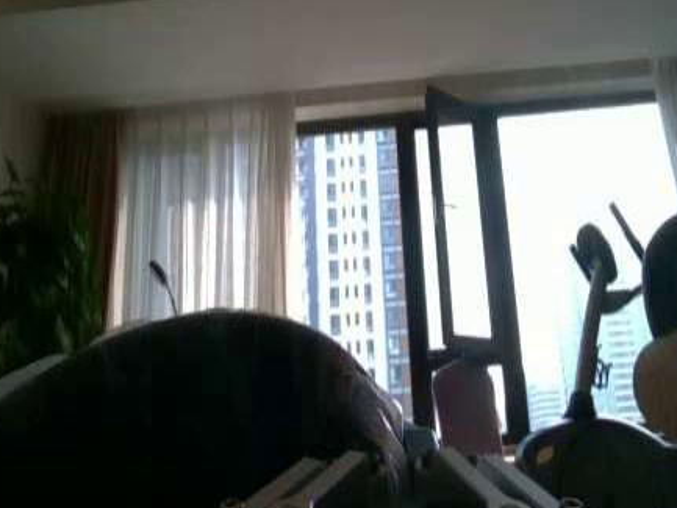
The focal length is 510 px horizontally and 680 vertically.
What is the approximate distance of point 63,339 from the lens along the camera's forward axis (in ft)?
8.119

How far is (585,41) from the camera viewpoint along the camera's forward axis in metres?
3.232

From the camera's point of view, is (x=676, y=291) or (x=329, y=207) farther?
(x=329, y=207)

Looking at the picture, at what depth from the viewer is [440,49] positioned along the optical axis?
3.228 meters

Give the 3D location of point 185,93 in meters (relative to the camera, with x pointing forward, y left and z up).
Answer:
(3.500, 1.037, 0.814)

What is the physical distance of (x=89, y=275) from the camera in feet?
9.355

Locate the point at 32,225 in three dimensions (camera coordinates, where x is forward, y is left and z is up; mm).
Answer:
(2619, 1553, 104)

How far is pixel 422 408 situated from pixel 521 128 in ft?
5.656

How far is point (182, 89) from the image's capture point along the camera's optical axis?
11.307 feet

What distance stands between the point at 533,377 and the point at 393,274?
105.4 centimetres

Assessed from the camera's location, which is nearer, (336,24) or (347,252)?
(336,24)

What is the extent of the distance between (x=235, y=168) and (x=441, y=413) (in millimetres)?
1850

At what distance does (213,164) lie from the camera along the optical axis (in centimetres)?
357.5

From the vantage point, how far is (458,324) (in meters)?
3.344

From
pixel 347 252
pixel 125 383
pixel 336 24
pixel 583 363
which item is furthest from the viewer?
pixel 347 252

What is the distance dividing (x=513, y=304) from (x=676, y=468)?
131.6cm

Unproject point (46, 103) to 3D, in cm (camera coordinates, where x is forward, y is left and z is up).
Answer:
(347.2, 195.3, 74.9)

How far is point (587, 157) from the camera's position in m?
3.621

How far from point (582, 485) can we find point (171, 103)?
120.87 inches

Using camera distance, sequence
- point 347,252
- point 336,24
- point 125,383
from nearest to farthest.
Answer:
point 125,383 < point 336,24 < point 347,252

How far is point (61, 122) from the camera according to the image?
356.8 cm

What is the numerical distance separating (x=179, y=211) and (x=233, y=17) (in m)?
1.128
